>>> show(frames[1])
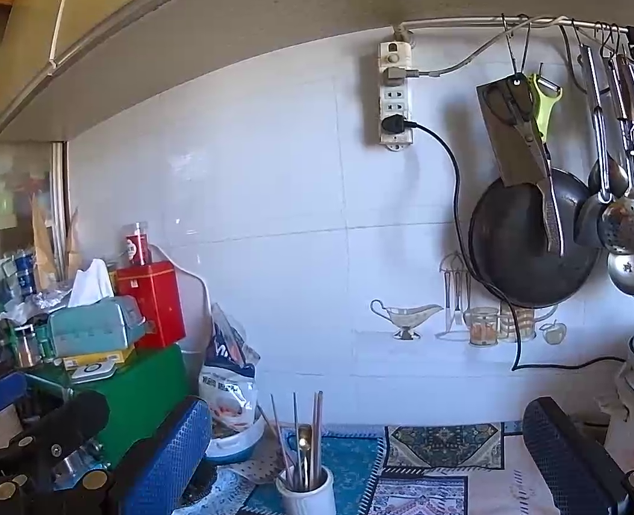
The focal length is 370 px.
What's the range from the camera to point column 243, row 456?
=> 67.7cm
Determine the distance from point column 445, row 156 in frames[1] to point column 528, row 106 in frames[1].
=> 17.6cm
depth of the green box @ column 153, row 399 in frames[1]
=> 69.9cm
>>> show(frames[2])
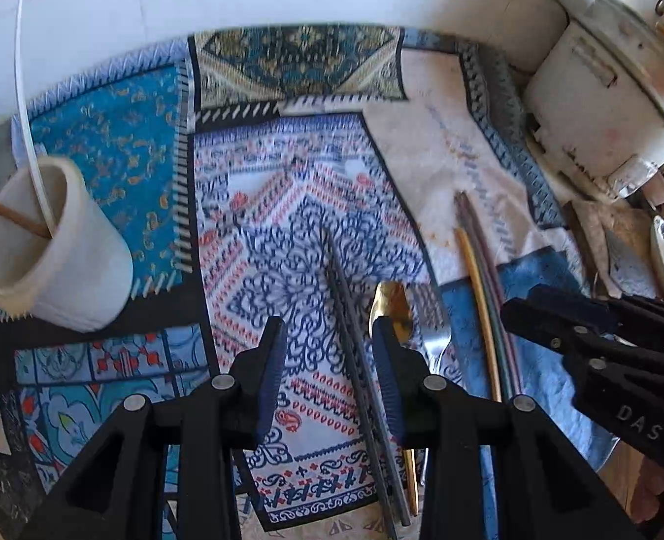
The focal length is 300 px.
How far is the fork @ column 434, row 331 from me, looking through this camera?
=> 21.6cm
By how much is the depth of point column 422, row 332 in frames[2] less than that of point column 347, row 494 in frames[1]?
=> 36.6cm
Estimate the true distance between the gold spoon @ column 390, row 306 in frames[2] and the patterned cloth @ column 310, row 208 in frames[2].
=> 9.9cm
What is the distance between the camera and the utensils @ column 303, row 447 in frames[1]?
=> 56.7cm
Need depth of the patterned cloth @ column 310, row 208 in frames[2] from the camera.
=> 23.5cm
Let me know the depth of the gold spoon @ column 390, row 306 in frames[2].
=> 20.1cm
